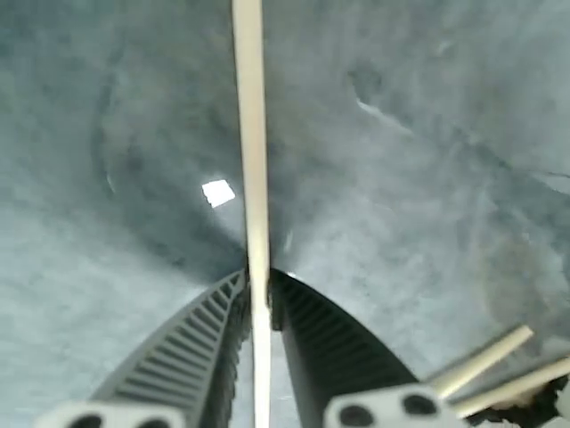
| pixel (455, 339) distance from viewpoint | 6 inches. |
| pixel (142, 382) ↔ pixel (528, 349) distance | 6 inches. |
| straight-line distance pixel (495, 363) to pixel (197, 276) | 5 inches. |
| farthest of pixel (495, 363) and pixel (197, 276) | Pixel (495, 363). |
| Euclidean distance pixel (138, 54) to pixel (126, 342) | 3 inches. |
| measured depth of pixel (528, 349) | 7 inches. |
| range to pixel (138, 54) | 3 inches. |
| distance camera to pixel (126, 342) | 5 inches. |
